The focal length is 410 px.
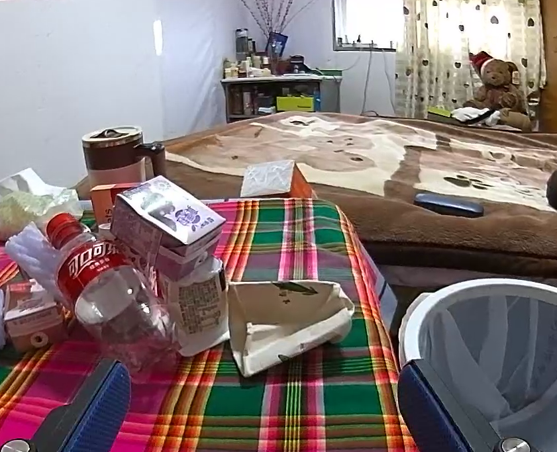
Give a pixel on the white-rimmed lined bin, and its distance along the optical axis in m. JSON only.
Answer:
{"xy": [535, 371], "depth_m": 0.361}

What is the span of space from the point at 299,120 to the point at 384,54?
4.075 feet

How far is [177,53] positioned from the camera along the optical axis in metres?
2.147

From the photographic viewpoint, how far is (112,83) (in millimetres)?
1739

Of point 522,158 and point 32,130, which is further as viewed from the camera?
point 32,130

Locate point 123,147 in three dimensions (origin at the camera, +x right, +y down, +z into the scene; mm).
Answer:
(-197, -104, 492)

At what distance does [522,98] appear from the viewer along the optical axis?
218.7 cm

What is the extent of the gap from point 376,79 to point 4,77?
2.270 metres

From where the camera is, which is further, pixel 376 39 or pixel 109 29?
pixel 376 39

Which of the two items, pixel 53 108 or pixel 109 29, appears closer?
pixel 53 108

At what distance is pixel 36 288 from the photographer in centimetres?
32.2

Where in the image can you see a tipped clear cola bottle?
(111,292)

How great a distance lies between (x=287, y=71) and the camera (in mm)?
2676

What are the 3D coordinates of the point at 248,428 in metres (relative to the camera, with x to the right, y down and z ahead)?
(-0.017, 0.120, 0.221)

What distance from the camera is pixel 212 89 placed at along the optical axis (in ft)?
8.311

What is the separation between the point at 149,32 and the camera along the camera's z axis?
6.229ft

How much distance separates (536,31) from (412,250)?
235.0cm

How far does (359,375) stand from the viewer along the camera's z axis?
0.867 ft

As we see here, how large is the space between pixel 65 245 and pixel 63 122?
1.506 metres
